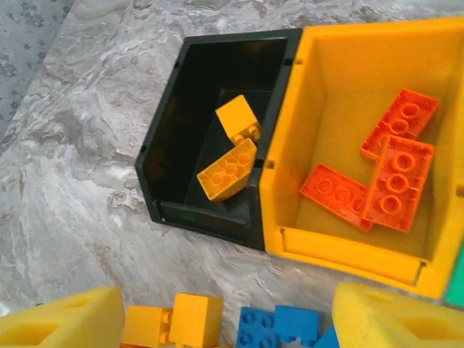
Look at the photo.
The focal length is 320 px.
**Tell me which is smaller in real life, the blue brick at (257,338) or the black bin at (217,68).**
blue brick

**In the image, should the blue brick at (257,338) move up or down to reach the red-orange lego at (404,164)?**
up

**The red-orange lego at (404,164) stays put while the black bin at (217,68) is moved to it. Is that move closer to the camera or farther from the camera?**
closer

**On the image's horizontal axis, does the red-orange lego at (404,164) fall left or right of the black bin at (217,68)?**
right

